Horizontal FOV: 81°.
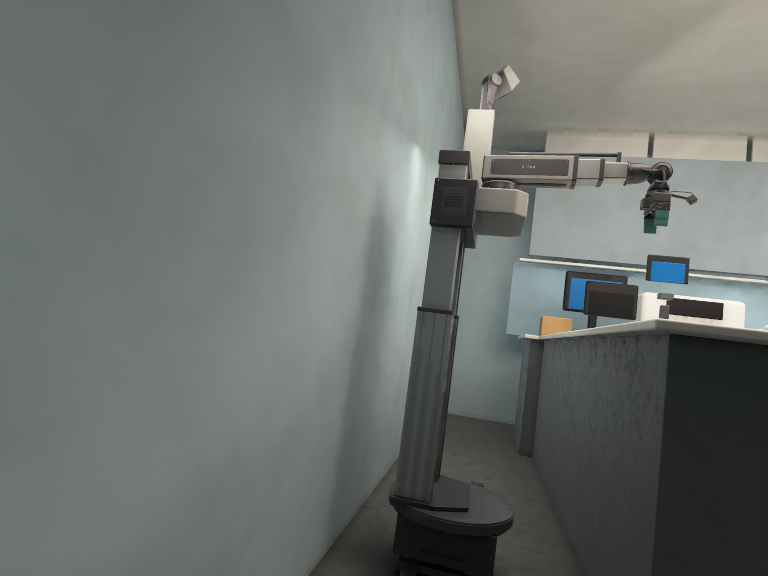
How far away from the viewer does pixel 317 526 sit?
1455mm

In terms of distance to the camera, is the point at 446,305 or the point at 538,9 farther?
the point at 538,9

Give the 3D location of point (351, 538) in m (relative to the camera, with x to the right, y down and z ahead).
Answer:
(-0.123, 0.946, 1.708)

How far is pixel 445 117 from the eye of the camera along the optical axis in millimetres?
3309

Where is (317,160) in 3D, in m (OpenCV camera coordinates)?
(-0.167, -0.320, 1.133)

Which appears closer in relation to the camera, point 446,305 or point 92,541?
point 92,541

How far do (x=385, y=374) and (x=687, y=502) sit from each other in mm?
1362

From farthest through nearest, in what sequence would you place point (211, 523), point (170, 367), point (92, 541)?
point (211, 523) > point (170, 367) > point (92, 541)

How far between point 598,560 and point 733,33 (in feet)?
10.904

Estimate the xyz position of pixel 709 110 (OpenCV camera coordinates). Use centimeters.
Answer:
(275.7, -150.4, 383.0)

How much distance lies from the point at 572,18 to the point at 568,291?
2002mm

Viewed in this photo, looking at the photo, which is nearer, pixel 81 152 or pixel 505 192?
pixel 81 152

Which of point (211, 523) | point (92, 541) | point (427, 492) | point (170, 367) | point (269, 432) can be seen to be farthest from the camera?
point (427, 492)

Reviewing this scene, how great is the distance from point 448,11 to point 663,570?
3063 millimetres

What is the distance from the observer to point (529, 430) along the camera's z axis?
3420 millimetres

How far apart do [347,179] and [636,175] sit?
987mm

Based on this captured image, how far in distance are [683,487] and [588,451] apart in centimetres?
72.8

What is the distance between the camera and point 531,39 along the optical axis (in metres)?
3.253

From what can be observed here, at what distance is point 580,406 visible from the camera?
2.011 metres

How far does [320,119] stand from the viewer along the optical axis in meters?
1.123

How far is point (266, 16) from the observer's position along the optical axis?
834 mm

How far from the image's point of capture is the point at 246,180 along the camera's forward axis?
0.829m

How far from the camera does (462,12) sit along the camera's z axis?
3079mm
